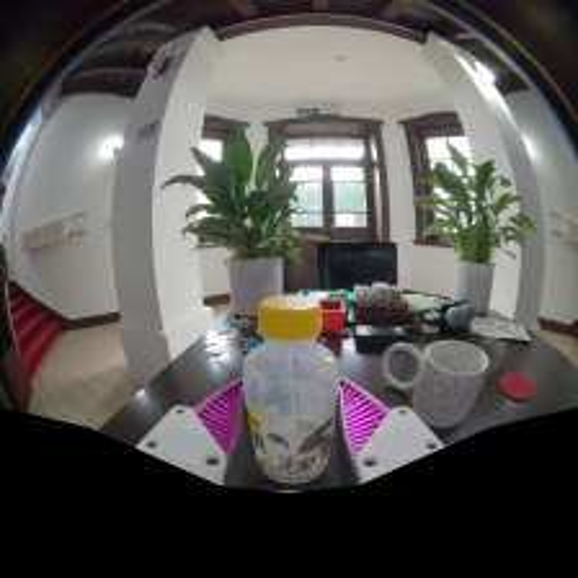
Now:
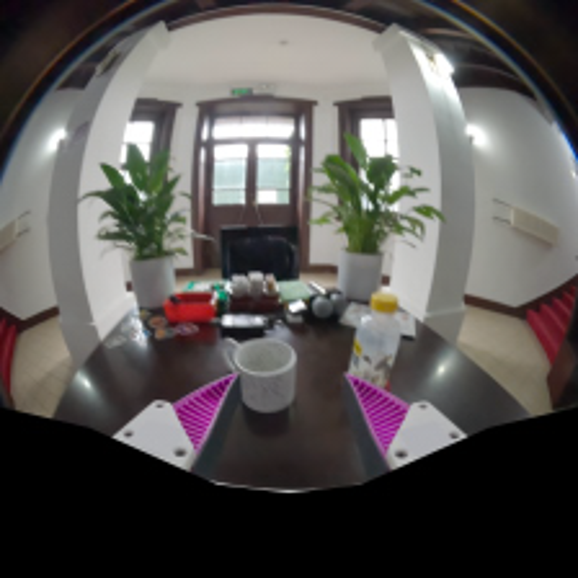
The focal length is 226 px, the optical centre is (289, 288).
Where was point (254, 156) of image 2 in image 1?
[329, 178]
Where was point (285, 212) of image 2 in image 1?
[364, 236]
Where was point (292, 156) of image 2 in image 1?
[367, 178]
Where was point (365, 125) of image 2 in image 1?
[430, 144]
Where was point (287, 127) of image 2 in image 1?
[358, 148]
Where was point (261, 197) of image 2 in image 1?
[339, 220]
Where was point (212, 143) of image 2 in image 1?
[285, 164]
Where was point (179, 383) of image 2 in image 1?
hidden
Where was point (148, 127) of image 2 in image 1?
[216, 146]
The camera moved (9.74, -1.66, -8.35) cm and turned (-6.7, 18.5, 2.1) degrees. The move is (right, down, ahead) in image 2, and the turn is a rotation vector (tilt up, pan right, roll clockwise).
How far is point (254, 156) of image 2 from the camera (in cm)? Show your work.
Match in image 1: (329, 178)
Lens distortion: too large to triangulate
Estimated depth: about 328.3 cm
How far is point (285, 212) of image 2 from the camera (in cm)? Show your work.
Match in image 1: (364, 236)
Lens distortion: small
Corrected for the turn = (364, 236) rotated by (6.7, -18.5, -2.1) degrees = (287, 209)
Shift in y = 209 - 212 = -3 px, too small to triangulate
Estimated depth: about 370.9 cm
